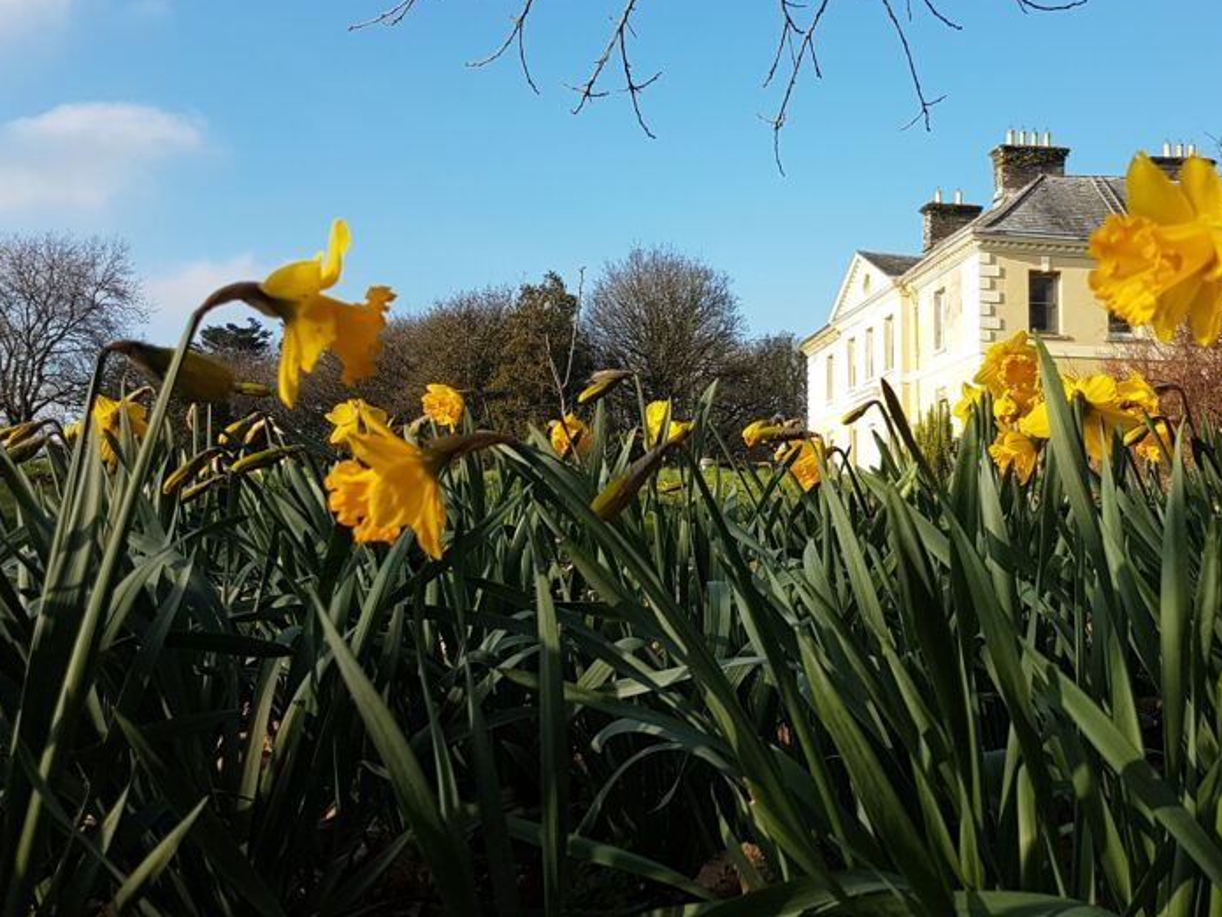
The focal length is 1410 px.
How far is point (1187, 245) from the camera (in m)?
0.625
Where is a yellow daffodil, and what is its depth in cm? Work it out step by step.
Pixel: (1171, 252)
Endpoints: (1159, 336), (1186, 160)
Apparent span = √((1186 - 1159)² + (336 - 160)²) = 178 px
Real span ≈ 7.9 cm
Depth = focal length × real span / apparent span = 1410 × 7.9 / 178 = 62.6 cm
